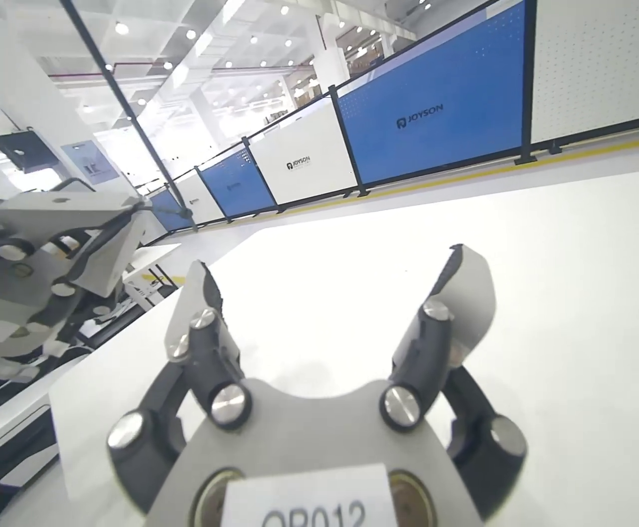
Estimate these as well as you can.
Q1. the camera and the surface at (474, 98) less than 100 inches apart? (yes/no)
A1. Yes.

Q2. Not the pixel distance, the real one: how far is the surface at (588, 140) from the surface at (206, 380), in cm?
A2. Around 227.1 centimetres.

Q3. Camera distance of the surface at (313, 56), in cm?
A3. The camera is 491.2 centimetres from the surface at (313, 56).

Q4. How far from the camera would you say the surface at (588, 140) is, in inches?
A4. About 56.2 inches from the camera.

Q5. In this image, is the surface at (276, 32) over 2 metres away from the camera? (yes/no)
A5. Yes.

